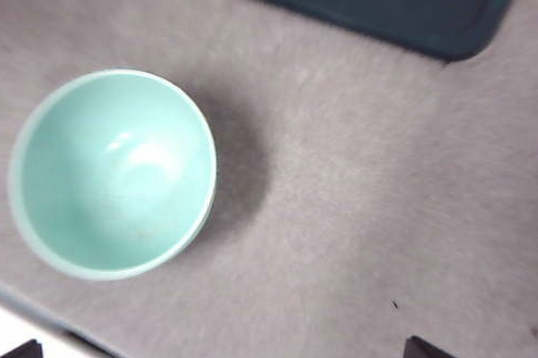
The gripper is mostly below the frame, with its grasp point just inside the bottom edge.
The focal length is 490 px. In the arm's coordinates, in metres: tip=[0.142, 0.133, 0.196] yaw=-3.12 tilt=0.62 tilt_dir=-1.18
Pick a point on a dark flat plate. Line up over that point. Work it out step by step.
Dark flat plate: pixel (379, 3)
Where the gripper would land: (298, 345)
Offset right in the picture ≈ 0.056 m
Offset up in the picture ≈ 0.210 m
Picture right, in the arm's axes = (cos(yaw), sin(yaw)) = (cos(-3.12), sin(-3.12)) = (-1.000, -0.022)
Picture up, in the arm's axes = (-sin(yaw), cos(yaw)) = (0.022, -1.000)
Move = offset right * picture right + offset up * picture up = 0.056 * (-1.000, -0.022) + 0.210 * (0.022, -1.000) = (-0.051, -0.211) m
New position = tip + move = (0.142, 0.133) + (-0.051, -0.211) = (0.091, -0.078) m
Distance to move = sqrt((-0.051)^2 + (-0.211)^2) = 0.217 m
Already lined up (within 0.02 m)? 0.217 >= 0.02, so no
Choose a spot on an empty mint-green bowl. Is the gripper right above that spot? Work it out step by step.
Empty mint-green bowl: pixel (115, 172)
Where the gripper would land: (298, 345)
Offset right in the picture ≈ -0.119 m
Offset up in the picture ≈ 0.113 m
Picture right, in the arm's axes = (cos(yaw), sin(yaw)) = (cos(-3.12), sin(-3.12)) = (-1.000, -0.022)
Picture up, in the arm's axes = (-sin(yaw), cos(yaw)) = (0.022, -1.000)
Move = offset right * picture right + offset up * picture up = -0.119 * (-1.000, -0.022) + 0.113 * (0.022, -1.000) = (0.121, -0.110) m
New position = tip + move = (0.142, 0.133) + (0.121, -0.110) = (0.263, 0.023) m
Distance to move = sqrt(0.121^2 + (-0.110)^2) = 0.164 m
Lined up (within 0.02 m)? 0.164 >= 0.02, so no
